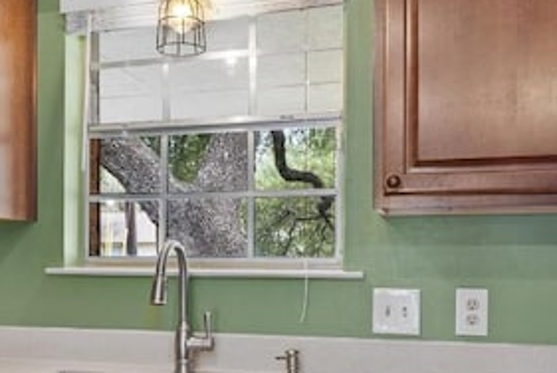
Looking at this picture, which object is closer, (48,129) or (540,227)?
(540,227)

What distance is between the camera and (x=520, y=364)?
6.12ft

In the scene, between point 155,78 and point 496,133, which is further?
point 155,78

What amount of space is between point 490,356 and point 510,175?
0.53 metres

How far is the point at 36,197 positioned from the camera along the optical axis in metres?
2.23

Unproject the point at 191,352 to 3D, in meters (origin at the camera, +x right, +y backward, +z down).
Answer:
(-0.25, -2.00, 0.47)

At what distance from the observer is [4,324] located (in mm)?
2205

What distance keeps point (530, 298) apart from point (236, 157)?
0.92m

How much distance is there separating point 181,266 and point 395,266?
1.93 ft

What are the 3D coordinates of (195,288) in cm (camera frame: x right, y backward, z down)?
(-25, -209, 30)

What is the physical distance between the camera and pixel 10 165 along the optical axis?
211cm

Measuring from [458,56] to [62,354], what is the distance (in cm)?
141

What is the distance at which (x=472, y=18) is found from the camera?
1668 mm

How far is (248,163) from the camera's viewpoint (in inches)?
86.1

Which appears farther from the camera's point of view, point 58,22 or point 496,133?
point 58,22

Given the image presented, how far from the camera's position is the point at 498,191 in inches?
64.2

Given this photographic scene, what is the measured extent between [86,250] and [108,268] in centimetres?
12

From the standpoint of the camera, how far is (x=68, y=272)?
2.17m

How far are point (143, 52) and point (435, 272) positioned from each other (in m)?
1.12

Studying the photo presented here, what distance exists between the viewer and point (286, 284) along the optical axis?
2029 mm

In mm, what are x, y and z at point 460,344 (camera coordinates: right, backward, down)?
(476, -1903, 417)
